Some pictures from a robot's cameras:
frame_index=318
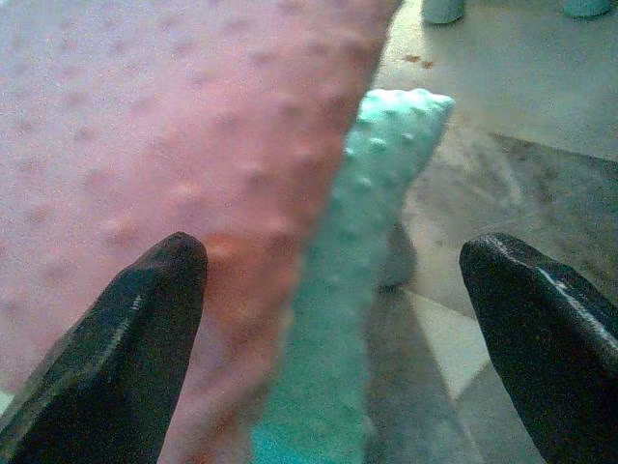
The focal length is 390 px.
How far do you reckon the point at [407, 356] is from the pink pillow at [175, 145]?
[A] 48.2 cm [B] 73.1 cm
A
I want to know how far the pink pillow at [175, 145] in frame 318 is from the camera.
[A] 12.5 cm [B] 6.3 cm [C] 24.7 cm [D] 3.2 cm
A
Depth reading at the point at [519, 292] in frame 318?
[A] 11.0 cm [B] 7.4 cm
B
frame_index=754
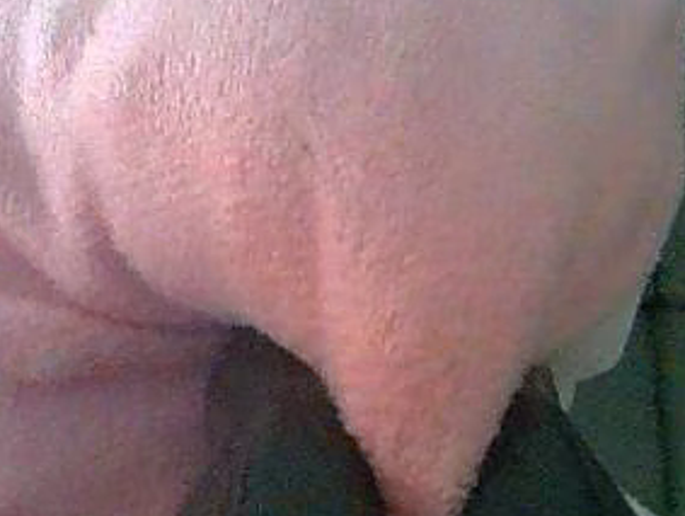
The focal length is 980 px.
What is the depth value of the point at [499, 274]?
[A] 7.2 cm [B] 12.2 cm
A
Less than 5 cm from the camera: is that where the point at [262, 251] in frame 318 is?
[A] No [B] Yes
A
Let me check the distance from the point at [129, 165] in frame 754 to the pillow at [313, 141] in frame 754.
1.9 cm.
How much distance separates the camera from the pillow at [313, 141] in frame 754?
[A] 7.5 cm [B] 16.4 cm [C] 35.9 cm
A
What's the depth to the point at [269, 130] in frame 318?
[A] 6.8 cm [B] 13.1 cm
B
